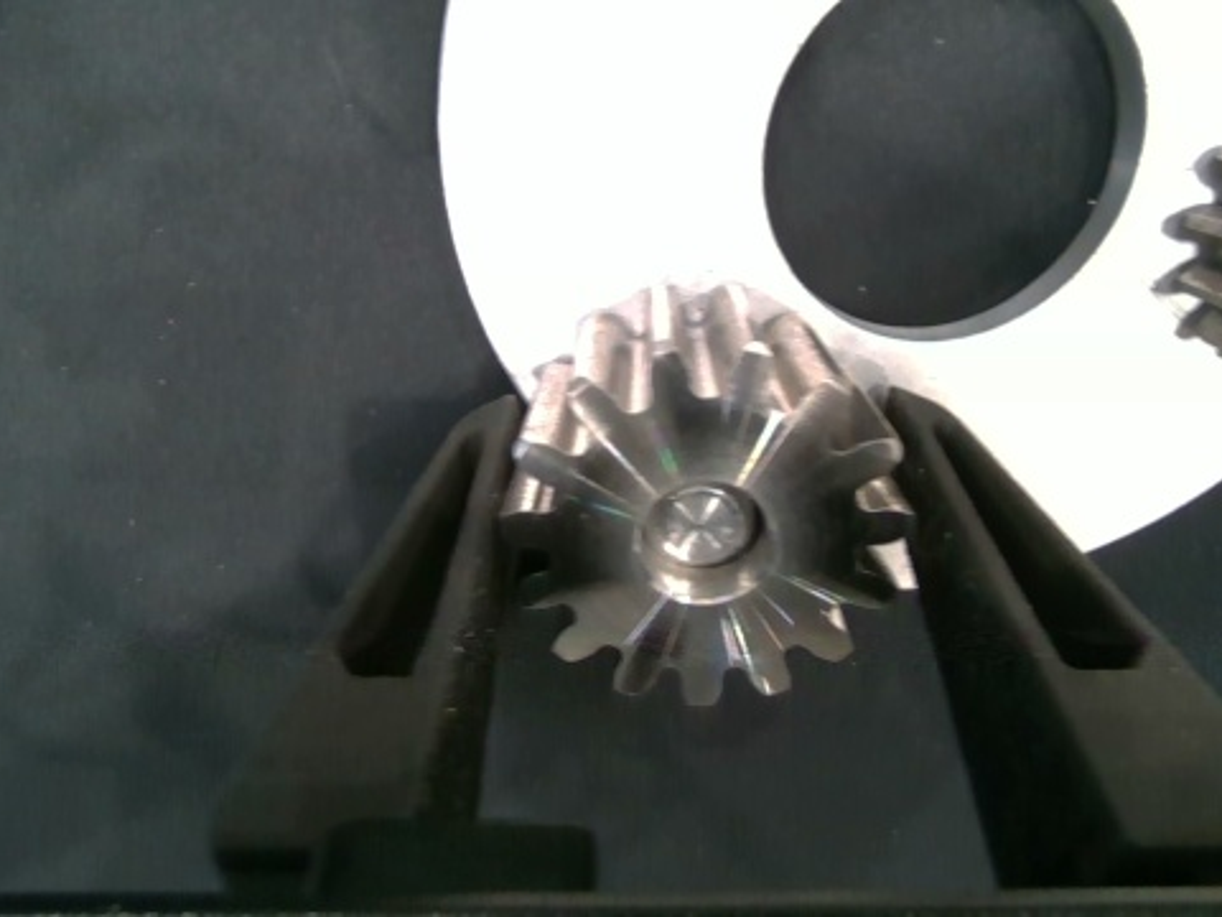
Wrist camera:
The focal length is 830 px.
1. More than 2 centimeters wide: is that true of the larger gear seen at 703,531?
yes
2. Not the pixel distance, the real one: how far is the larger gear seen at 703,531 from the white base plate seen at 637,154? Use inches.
approx 2.1 inches
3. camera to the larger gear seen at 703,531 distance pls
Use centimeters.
10.2 centimeters or so.
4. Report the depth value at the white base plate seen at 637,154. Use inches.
It's roughly 4.4 inches from the lens.
